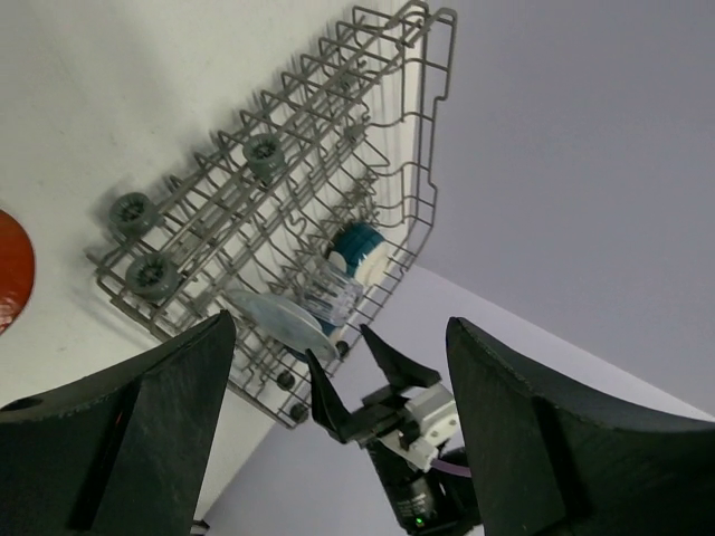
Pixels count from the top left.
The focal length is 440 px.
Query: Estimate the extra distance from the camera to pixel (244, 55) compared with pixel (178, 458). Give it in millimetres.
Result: 267
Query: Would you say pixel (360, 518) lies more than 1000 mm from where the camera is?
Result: nope
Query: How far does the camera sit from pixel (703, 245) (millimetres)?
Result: 590
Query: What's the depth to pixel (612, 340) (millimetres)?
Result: 841
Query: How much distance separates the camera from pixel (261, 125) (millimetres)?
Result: 425
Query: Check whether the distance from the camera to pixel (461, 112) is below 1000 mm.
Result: yep
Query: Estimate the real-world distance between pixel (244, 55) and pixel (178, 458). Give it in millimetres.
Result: 356
